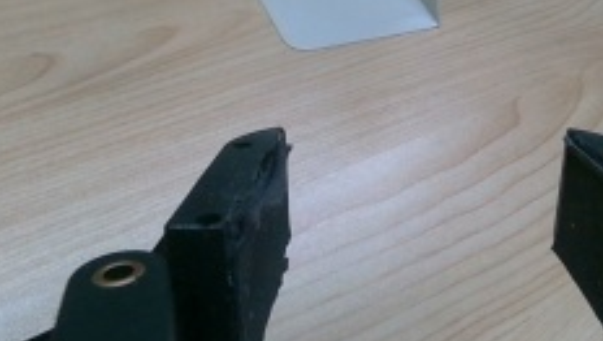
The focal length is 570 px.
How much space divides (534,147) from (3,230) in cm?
21.2

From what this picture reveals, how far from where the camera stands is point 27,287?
0.598 ft

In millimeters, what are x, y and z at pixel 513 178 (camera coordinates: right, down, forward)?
(93, 4, 239)

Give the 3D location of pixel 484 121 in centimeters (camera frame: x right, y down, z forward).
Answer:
(8.6, -2.3, 25.5)

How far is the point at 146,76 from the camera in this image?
0.235m

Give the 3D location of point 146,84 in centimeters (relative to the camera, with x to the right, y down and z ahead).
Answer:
(-6.1, -3.4, 23.3)

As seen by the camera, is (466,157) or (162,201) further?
(466,157)

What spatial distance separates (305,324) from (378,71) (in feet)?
0.408

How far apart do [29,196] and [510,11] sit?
10.00 inches

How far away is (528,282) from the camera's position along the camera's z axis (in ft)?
0.694

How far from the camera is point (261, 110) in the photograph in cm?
23.5

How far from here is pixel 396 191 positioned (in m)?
0.225

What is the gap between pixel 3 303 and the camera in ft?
0.586

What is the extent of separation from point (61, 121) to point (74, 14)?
0.185 feet

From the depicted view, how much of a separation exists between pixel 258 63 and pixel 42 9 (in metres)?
0.091

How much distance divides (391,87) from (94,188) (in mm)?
131

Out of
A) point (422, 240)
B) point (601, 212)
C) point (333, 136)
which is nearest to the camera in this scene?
point (601, 212)

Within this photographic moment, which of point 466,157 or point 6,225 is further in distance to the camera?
point 466,157

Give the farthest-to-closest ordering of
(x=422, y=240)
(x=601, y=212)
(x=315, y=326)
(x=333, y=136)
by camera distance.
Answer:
1. (x=333, y=136)
2. (x=422, y=240)
3. (x=315, y=326)
4. (x=601, y=212)

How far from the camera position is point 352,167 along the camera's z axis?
22.7 centimetres

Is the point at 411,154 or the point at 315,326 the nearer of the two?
the point at 315,326

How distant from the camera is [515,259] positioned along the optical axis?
0.216 m

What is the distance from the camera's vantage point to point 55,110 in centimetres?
21.8
